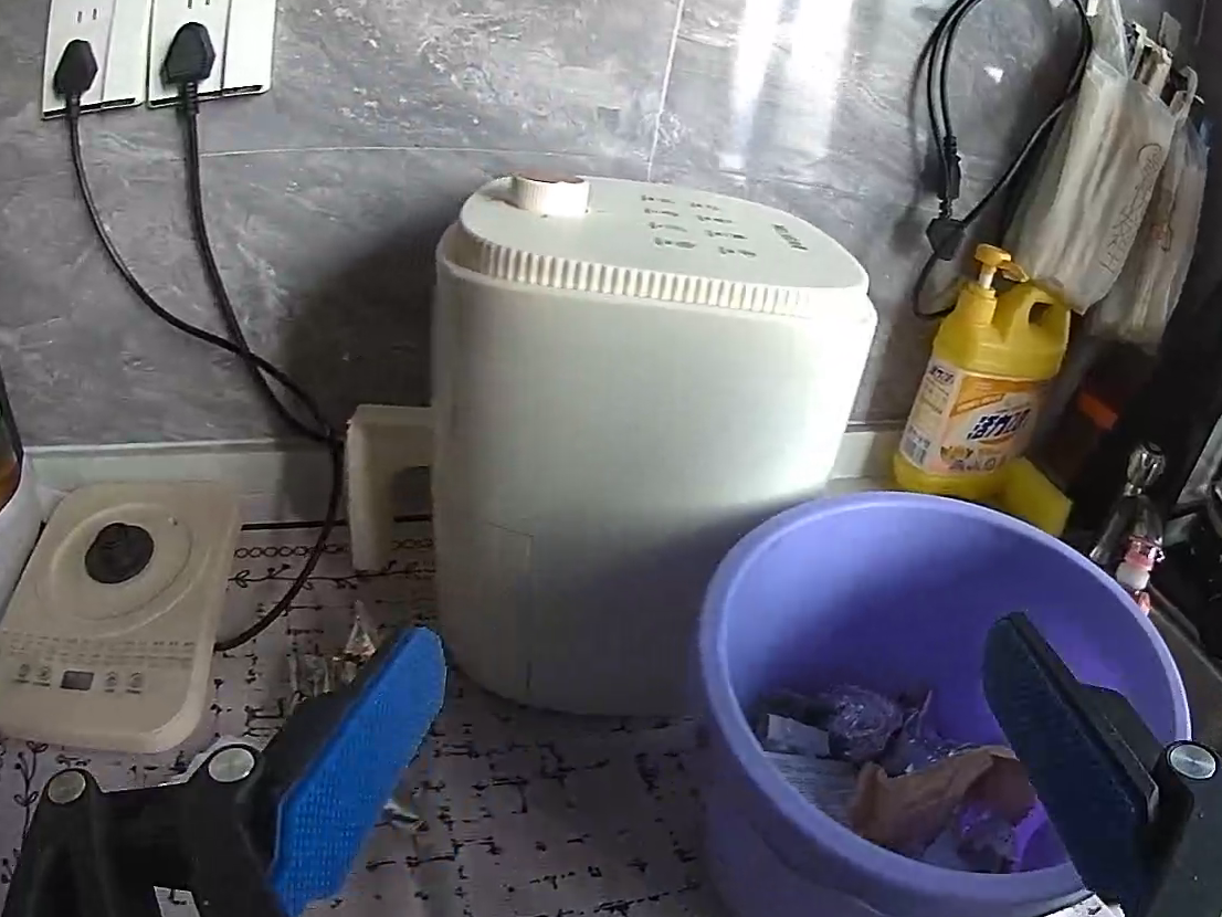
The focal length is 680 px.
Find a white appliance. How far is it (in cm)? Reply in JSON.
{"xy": [652, 356], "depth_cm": 24.9}
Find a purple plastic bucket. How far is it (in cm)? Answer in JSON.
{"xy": [873, 590], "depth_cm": 31.2}
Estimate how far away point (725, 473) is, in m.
0.283
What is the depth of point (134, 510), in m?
0.353
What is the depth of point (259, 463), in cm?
41.8
